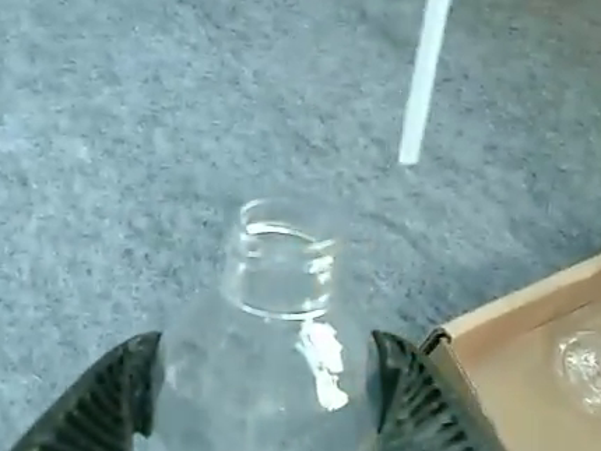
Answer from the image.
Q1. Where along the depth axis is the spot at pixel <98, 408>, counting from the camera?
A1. 99 mm

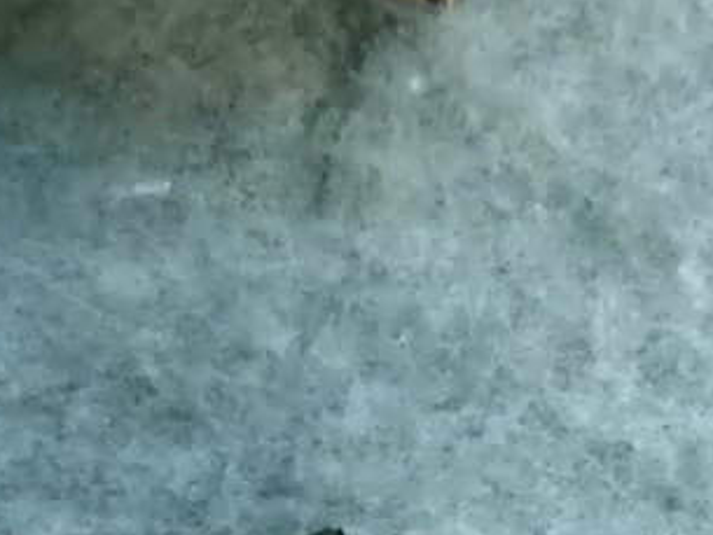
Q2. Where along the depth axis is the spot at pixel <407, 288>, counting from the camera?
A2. 132 mm

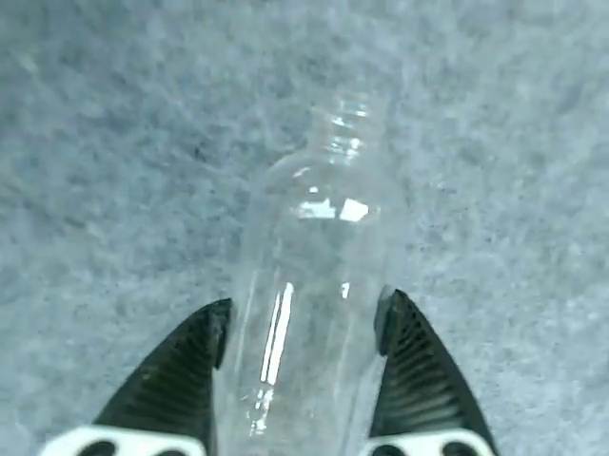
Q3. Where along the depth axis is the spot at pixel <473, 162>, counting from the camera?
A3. 128 mm

